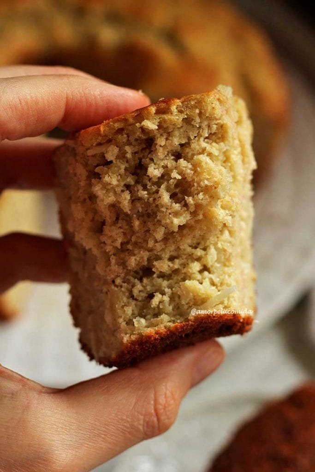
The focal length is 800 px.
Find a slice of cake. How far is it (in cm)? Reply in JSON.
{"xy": [159, 226], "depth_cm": 22.3}
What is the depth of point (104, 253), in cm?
23.2
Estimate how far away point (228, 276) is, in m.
0.23
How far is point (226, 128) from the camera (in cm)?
22.2
